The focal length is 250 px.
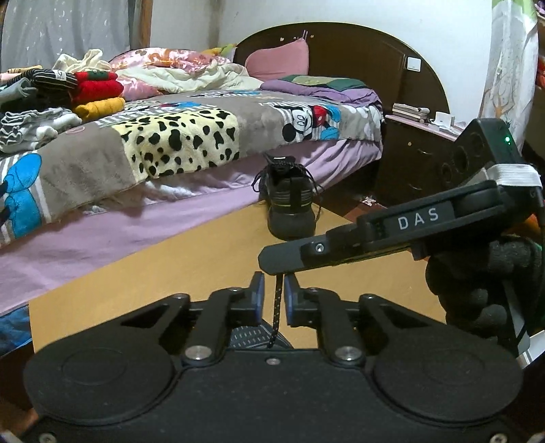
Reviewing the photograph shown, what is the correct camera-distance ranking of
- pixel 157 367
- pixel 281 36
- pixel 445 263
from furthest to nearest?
pixel 281 36 → pixel 445 263 → pixel 157 367

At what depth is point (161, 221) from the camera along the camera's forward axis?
1.601ft

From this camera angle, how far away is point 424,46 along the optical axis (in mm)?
1024

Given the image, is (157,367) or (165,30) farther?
(165,30)

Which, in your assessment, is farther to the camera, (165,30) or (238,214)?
(165,30)

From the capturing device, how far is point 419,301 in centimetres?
34.8

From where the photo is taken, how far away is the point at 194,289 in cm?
35.2

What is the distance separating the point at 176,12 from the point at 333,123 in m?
2.155

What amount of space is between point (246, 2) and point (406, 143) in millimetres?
1977

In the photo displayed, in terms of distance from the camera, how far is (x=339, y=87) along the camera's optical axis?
1103 mm

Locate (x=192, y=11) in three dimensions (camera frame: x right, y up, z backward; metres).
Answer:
(-0.808, 2.089, -1.801)

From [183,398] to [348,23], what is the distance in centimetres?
183.8

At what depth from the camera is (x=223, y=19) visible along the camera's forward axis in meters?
1.962

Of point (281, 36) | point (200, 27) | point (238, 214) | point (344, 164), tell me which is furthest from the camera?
point (200, 27)

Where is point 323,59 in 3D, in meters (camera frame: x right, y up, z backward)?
(0.321, 1.035, -1.380)

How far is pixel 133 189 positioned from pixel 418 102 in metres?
1.443

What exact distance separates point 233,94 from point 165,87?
1.269 ft

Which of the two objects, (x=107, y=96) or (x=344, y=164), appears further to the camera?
(x=344, y=164)

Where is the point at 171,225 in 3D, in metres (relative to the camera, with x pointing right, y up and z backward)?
(-0.213, -0.012, -0.500)

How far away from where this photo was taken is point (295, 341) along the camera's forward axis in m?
0.290

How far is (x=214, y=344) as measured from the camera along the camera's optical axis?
6.5 centimetres

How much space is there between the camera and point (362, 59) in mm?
1228

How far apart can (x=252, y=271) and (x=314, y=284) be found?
0.324 ft
